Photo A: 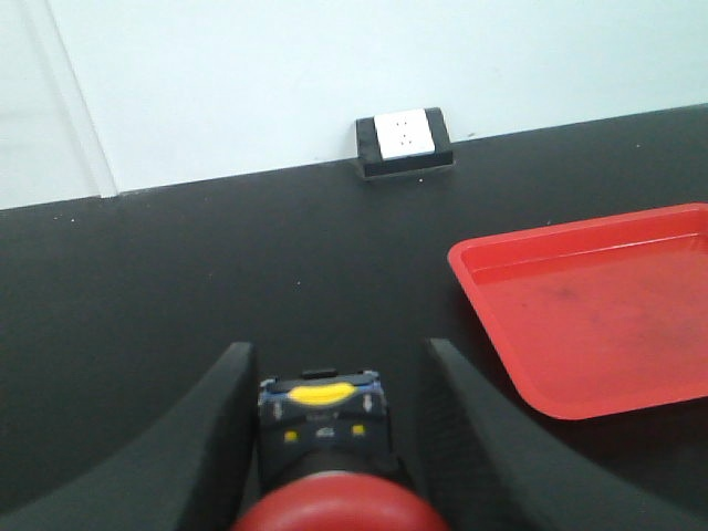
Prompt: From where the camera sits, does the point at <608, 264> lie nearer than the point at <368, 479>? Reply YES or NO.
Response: NO

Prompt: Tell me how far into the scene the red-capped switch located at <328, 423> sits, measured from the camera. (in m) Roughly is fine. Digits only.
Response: 0.11

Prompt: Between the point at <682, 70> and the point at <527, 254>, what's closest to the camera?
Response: point at <527, 254>

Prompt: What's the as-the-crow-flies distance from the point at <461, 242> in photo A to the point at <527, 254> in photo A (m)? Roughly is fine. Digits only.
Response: 0.08

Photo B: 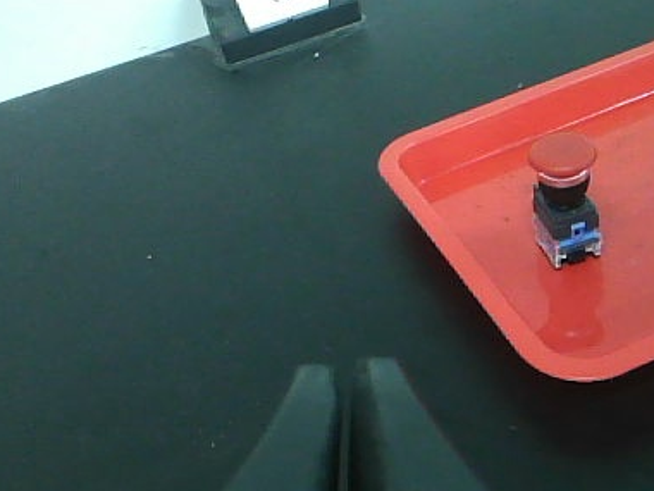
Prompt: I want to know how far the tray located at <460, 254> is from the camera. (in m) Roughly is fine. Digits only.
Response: 0.50

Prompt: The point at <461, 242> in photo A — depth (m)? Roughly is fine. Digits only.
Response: 0.63

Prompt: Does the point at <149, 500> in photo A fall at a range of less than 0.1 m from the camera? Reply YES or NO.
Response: YES

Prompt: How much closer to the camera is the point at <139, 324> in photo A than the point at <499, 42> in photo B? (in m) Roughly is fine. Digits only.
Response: 0.14

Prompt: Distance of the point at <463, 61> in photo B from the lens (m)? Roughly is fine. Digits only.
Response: 0.75

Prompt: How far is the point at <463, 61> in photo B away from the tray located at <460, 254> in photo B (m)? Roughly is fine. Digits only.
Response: 0.30

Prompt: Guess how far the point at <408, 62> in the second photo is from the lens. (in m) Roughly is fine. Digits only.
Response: 0.77

